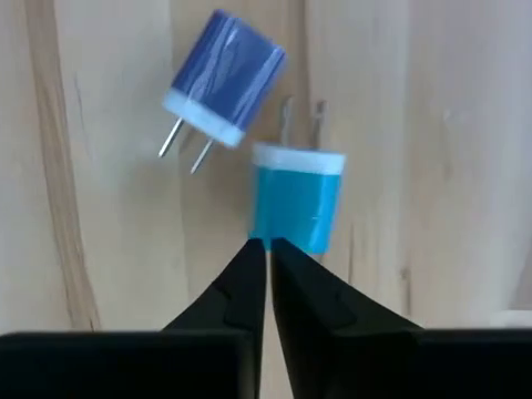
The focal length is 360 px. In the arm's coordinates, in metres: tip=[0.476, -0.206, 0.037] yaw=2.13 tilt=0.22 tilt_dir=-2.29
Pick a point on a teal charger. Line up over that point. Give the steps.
Teal charger: at (299, 202)
Going straight down, the gripper lands at: (271, 225)
Error right in the picture ≈ 0.009 m
Error up in the picture ≈ 0.016 m
Picture right, in the arm's axes = (cos(yaw), sin(yaw)) = (cos(2.13), sin(2.13)) = (-0.531, 0.848)
Picture up, in the arm's axes = (-sin(yaw), cos(yaw)) = (-0.848, -0.531)
Move = error right × picture right + error up × picture up = 0.009 × (-0.531, 0.848) + 0.016 × (-0.848, -0.531) = (-0.018, -0.001) m
Target = tip + move = (0.476, -0.206) + (-0.018, -0.001) = (0.458, -0.207) m
Length of the move = √((-0.018)² + (-0.001)²) = 0.018 m
Lined up before the move (within 0.02 m)? 0.018 < 0.02, so yes
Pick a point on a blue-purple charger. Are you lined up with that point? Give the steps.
Blue-purple charger: at (223, 81)
Going straight down, the gripper lands at: (271, 225)
Error right in the picture ≈ -0.017 m
Error up in the picture ≈ 0.054 m
Picture right, in the arm's axes = (cos(yaw), sin(yaw)) = (cos(2.13), sin(2.13)) = (-0.531, 0.848)
Picture up, in the arm's axes = (-sin(yaw), cos(yaw)) = (-0.848, -0.531)
Move = error right × picture right + error up × picture up = -0.017 × (-0.531, 0.848) + 0.054 × (-0.848, -0.531) = (-0.037, -0.043) m
Target = tip + move = (0.476, -0.206) + (-0.037, -0.043) = (0.439, -0.249) m
Length of the move = √((-0.037)² + (-0.043)²) = 0.057 m
Lined up (within 0.02 m)? 0.057 ≥ 0.02, so no
